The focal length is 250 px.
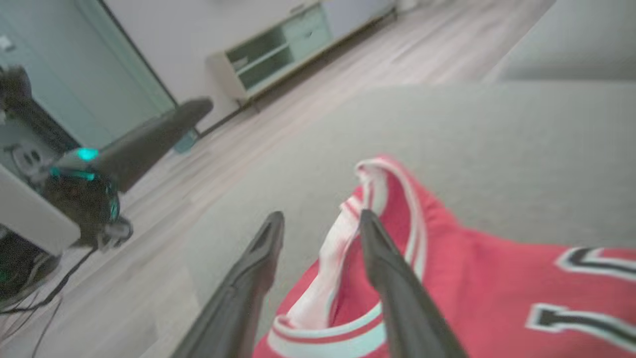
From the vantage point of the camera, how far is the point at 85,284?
1.160 m

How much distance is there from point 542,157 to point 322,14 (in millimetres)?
2413

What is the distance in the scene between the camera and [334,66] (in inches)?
84.78

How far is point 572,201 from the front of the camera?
0.165m

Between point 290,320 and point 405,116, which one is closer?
point 290,320

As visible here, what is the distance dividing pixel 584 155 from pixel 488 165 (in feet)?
0.222

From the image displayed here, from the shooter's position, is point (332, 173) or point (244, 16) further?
point (244, 16)

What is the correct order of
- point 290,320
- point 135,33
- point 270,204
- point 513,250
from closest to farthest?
point 513,250 < point 290,320 < point 270,204 < point 135,33

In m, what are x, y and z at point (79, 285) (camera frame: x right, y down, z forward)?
(-1.202, 0.433, 1.177)

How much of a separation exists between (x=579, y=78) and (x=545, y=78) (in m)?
0.047

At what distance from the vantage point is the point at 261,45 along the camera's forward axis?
201.6 cm

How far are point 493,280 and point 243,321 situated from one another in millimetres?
139

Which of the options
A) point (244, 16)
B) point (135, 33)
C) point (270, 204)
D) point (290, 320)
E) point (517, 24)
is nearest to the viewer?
point (290, 320)

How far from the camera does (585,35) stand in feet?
1.225

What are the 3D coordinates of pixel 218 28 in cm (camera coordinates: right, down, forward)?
(-82.8, -140.6, 197.6)

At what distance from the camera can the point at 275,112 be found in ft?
6.194

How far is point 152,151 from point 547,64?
0.587m

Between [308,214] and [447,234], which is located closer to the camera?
[447,234]

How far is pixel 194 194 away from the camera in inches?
54.90

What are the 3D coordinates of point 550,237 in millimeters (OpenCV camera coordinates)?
(153, 26, 156)

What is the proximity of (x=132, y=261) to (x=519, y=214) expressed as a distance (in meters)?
1.454

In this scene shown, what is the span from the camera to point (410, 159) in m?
0.272

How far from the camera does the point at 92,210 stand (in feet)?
0.445
